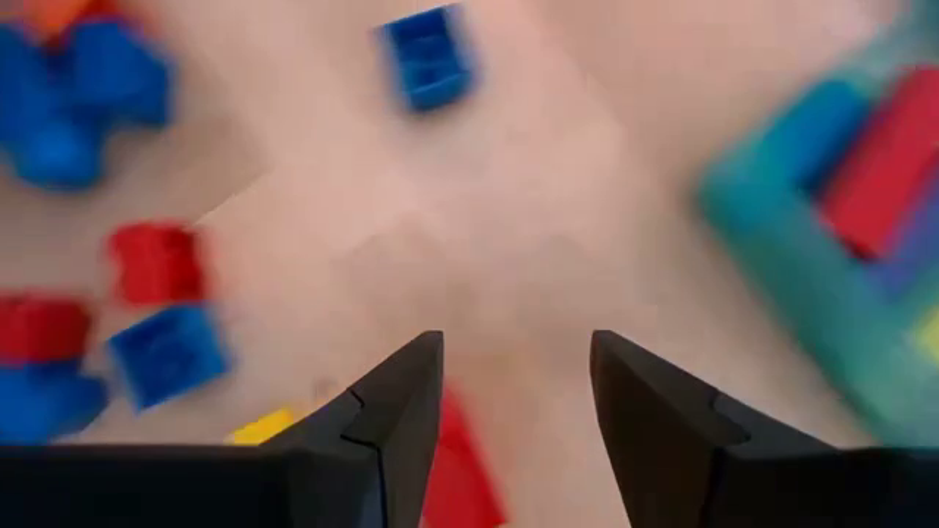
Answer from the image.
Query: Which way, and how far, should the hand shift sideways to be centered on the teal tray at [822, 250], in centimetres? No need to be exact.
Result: 11 right
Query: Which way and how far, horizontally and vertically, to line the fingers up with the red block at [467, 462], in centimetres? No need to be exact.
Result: 1 left, 8 down
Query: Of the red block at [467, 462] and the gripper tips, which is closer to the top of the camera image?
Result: the gripper tips
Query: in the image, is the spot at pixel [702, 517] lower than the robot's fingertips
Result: yes
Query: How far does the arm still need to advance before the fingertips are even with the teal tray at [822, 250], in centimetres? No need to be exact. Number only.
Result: 6
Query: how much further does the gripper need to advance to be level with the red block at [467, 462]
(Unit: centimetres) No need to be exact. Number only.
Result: 5
